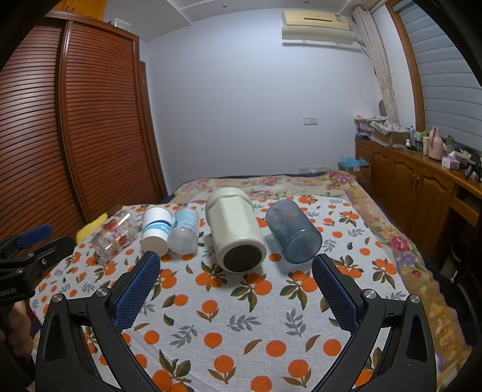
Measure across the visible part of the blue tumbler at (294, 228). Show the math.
True size ~ 5.9 cm
Edges: (277, 243), (308, 218)
Size in the image = sqrt((308 - 277)**2 + (243 - 218)**2) = 40 px
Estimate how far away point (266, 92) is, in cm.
187.6
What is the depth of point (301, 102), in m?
1.855
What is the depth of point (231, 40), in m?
1.634
